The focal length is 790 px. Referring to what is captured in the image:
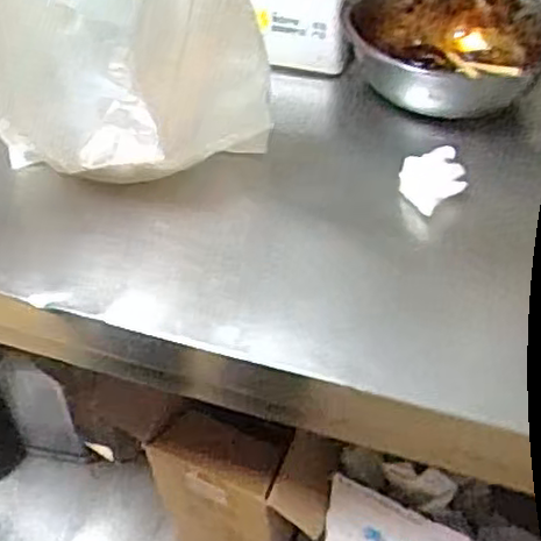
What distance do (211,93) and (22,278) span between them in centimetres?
17.3

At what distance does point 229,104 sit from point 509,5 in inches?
13.05

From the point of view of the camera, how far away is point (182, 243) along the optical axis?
553 millimetres

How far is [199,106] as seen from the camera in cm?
51.6

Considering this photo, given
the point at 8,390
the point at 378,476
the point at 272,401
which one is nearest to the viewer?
the point at 272,401

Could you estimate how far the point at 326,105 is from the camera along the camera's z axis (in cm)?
69.4

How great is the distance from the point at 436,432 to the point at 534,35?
40.1 centimetres

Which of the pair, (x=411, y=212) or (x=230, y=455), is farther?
(x=230, y=455)

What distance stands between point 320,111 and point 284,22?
0.086m

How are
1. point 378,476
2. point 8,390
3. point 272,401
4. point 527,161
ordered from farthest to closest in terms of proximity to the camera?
1. point 8,390
2. point 378,476
3. point 527,161
4. point 272,401

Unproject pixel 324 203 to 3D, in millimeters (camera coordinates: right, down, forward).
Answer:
(40, -50, 587)

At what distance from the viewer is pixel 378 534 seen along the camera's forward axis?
2.470 feet

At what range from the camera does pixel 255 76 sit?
1.704 ft

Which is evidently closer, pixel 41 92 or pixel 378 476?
pixel 41 92

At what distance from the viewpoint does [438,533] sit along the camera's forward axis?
2.378ft

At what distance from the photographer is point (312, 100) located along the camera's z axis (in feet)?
2.294

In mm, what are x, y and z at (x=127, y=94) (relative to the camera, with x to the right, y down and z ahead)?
(-87, -106, 471)

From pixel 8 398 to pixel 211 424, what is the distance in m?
0.352

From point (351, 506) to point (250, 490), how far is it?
9.7 cm

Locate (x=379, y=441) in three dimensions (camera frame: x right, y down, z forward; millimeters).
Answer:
(67, 105, 495)

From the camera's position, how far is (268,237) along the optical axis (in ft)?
1.822

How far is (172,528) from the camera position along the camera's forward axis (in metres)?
1.043

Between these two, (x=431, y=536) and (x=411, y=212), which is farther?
(x=431, y=536)
